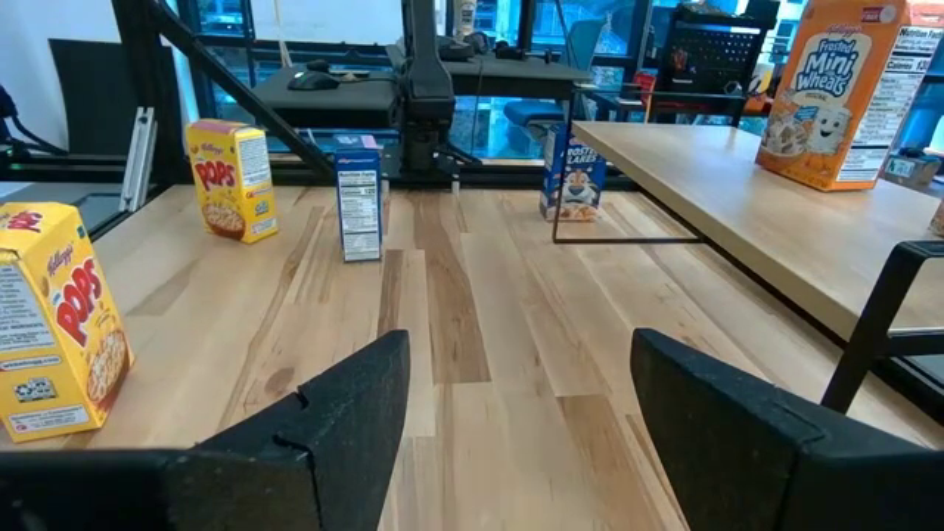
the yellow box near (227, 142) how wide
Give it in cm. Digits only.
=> 8.3
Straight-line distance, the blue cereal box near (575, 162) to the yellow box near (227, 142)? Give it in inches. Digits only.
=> 15.9
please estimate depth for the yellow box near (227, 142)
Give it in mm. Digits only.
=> 488
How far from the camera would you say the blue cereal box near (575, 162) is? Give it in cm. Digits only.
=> 61.6
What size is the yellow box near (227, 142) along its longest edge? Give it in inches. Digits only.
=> 5.1
